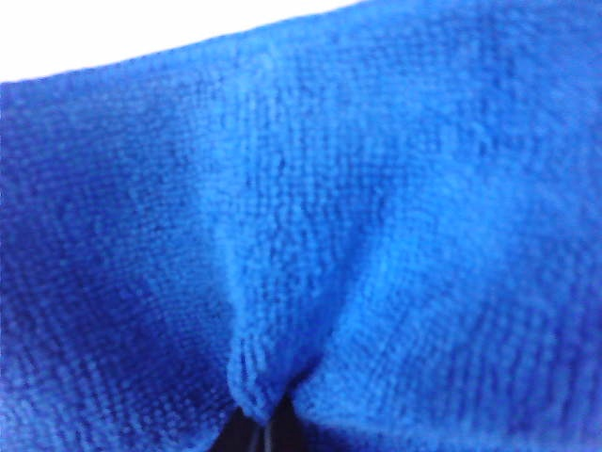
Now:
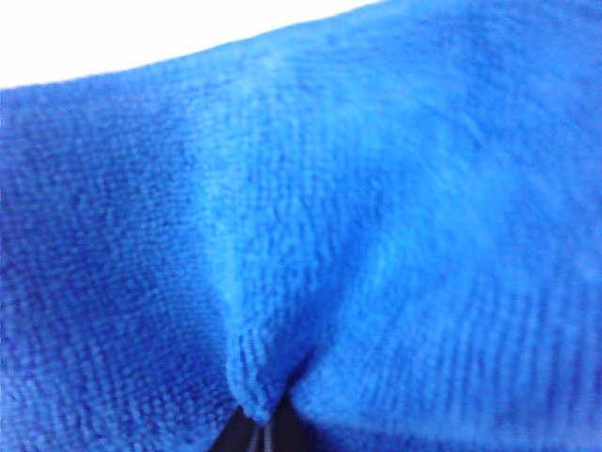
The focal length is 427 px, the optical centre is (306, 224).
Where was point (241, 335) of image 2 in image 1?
moved
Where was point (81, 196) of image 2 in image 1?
moved
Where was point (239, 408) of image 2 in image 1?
on the gripper
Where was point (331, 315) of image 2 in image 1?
moved
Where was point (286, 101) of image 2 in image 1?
moved
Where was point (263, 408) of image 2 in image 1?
moved
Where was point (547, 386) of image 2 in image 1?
moved
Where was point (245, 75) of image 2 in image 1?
moved
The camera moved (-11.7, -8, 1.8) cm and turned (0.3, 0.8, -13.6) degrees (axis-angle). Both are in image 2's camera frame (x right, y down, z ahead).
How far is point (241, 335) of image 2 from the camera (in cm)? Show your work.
In image 1: it moved, so can't triangulate
Depth by eye: about 8.8 cm
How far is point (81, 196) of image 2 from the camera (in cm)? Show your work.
In image 1: it moved, so can't triangulate
Depth by eye: about 9.3 cm
